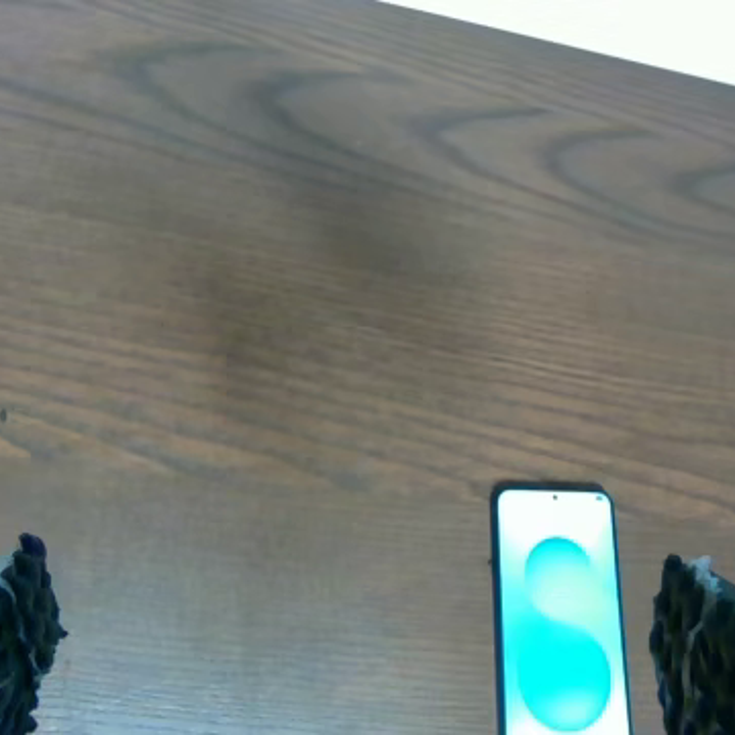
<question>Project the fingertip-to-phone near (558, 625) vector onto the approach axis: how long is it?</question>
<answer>approximately 199 mm</answer>
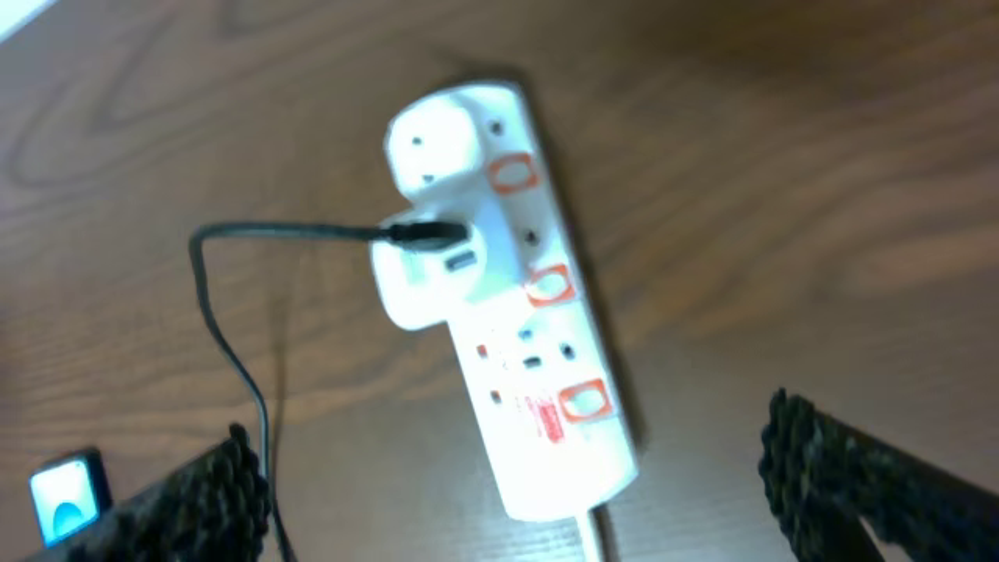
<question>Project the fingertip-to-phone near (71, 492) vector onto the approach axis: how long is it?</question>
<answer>approximately 199 mm</answer>
